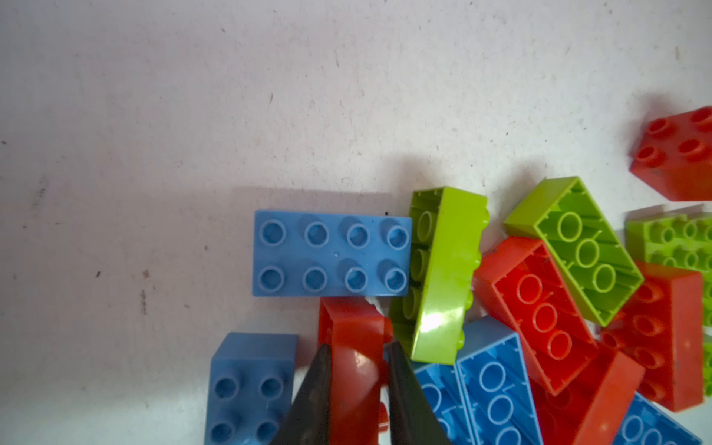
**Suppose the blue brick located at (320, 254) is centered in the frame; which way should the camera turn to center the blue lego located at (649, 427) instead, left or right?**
Right.

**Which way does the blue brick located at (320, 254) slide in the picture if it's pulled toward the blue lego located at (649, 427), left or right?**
Right.

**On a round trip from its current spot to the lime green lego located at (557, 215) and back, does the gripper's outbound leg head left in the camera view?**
No.

